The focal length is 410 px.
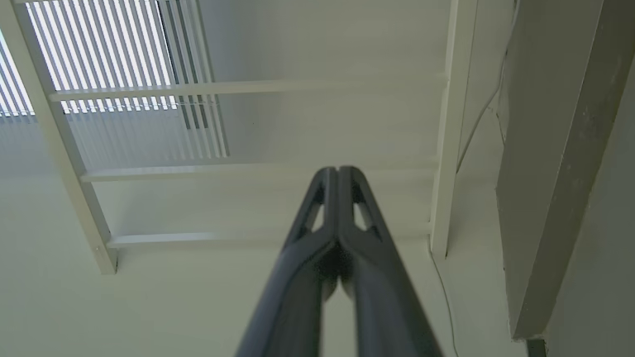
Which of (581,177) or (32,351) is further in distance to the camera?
(32,351)

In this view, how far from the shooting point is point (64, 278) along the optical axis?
41.35 inches

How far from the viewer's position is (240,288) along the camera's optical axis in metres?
1.02

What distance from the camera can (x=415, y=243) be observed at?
3.373ft

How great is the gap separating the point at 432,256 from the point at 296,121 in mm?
486

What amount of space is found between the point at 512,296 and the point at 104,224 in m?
1.00

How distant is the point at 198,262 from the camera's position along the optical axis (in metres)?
1.04

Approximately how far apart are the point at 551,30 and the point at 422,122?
1.241 feet

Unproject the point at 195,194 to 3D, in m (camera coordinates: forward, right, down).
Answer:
(1.075, -0.318, 0.041)

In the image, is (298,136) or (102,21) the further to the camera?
(298,136)

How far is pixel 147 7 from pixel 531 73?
2.638 feet

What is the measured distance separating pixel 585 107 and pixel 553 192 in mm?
177

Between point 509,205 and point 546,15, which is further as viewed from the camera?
point 509,205

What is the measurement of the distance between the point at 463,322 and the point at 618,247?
0.41m

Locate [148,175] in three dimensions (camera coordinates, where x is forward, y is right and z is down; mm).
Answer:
(905, -374, -7)

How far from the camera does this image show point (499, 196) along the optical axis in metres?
1.02

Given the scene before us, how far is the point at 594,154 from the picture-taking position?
0.70m

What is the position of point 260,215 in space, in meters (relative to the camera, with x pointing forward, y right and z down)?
(1.058, -0.146, 0.093)

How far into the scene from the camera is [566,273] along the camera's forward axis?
33.67 inches

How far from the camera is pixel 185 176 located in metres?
0.92

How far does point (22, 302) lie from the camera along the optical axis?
3.413 ft
